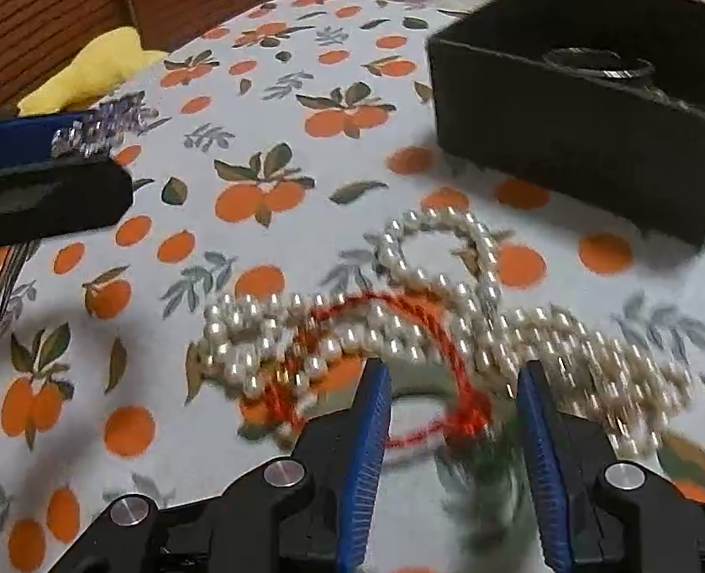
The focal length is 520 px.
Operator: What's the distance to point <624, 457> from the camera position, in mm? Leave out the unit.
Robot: 127
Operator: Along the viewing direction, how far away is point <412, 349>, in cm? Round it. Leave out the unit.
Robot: 17
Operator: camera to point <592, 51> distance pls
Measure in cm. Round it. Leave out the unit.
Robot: 25
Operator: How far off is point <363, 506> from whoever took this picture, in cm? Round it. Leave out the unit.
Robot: 8
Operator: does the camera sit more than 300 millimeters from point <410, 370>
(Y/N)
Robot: N
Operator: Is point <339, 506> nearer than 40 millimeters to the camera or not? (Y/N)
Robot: N
